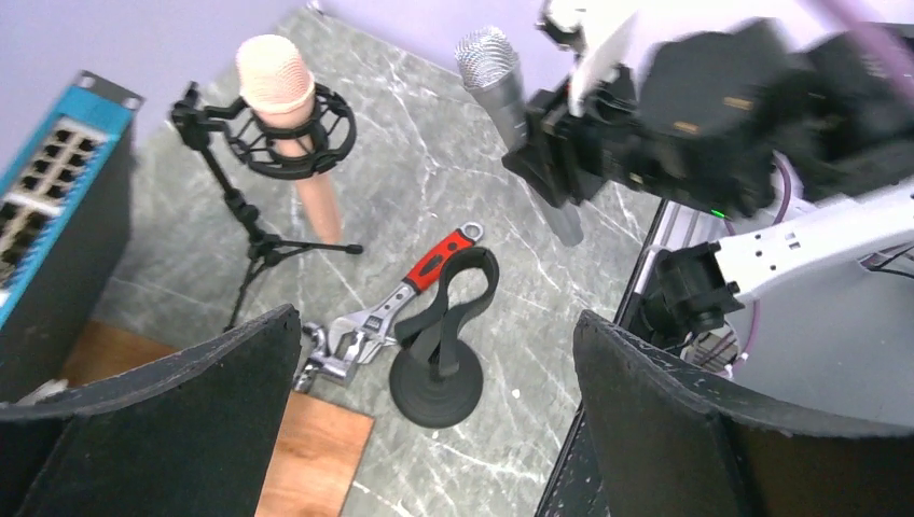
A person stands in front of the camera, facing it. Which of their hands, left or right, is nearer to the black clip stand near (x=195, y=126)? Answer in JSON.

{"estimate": "right"}

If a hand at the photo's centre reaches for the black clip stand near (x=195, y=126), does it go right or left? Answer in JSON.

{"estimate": "left"}

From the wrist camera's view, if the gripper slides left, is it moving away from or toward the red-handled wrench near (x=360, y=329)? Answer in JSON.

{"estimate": "toward"}

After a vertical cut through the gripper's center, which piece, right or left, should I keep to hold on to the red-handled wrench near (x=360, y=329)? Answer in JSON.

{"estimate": "left"}

